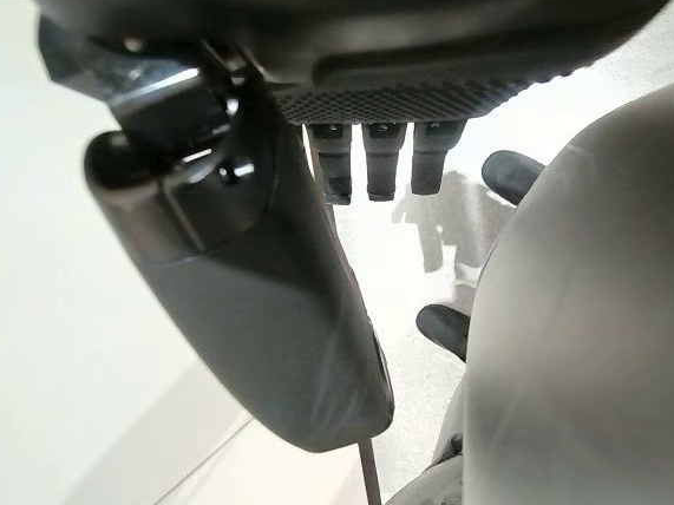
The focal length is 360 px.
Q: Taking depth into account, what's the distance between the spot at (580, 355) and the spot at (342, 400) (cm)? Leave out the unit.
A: 8.7
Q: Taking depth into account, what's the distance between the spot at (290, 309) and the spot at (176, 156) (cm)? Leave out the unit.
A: 3.2
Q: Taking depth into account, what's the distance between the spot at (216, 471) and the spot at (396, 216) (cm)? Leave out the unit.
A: 48.8
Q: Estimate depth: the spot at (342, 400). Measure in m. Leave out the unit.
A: 0.085
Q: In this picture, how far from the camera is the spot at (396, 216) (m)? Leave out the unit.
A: 0.677
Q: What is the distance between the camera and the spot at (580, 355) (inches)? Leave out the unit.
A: 4.6
